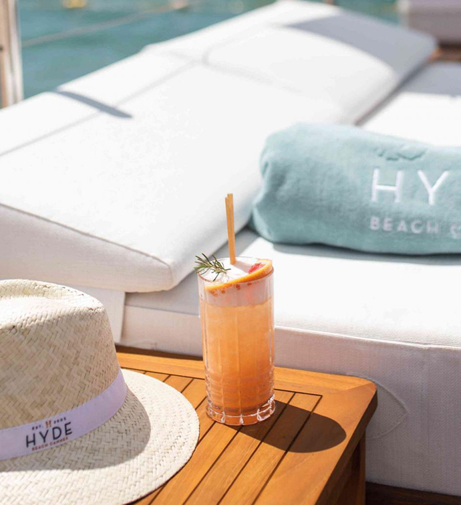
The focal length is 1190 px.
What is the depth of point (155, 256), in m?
1.273
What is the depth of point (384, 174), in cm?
137.5
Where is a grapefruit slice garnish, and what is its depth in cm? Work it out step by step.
Location: (248, 277)
Edge pixels: (209, 290), (271, 265)
Span in pixels = √((271 - 209)² + (290 - 265)²) = 67 px
True span ≈ 6.0 cm
Distance from the camera = focal length · true span / span in pixels = 1190 · 6.0 / 67 = 106.6 cm
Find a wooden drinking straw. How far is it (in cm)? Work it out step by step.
Location: (230, 226)
Edge pixels: (229, 192), (232, 264)
Span in pixels = √((232 - 229)² + (264 - 192)²) = 72 px
True span ≈ 6.5 cm
Distance from the camera = focal length · true span / span in pixels = 1190 · 6.5 / 72 = 107.4 cm
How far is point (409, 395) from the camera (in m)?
1.202
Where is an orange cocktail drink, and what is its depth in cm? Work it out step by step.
Location: (238, 340)
Edge pixels: (237, 257), (240, 423)
Span in pixels = √((240 - 237)² + (423 - 257)²) = 166 px
True span ≈ 15.3 cm
Distance from the camera = focal length · true span / span in pixels = 1190 · 15.3 / 166 = 109.7 cm
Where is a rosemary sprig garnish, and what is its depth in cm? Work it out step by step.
Location: (210, 265)
Edge pixels: (195, 261), (229, 269)
Span in pixels = √((229 - 195)² + (269 - 261)²) = 35 px
True span ≈ 3.2 cm
Distance from the camera = focal length · true span / span in pixels = 1190 · 3.2 / 35 = 108.8 cm
